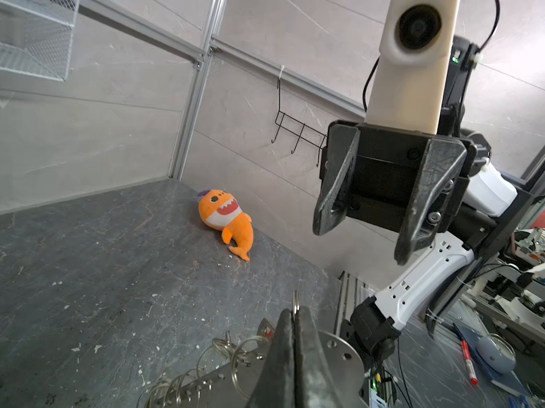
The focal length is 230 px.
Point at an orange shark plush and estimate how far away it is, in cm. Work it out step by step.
Location: (222, 216)
Opposite edges: (202, 191), (251, 245)
Size in pixels = sqrt((251 - 202)^2 + (245 - 191)^2) = 73 px
True size ≈ 21.3 cm
Depth = focal length * true size / size in pixels = 230 * 21.3 / 73 = 67.1 cm
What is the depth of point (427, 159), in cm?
12.4
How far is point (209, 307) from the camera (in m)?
0.473
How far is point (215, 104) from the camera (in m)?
0.813
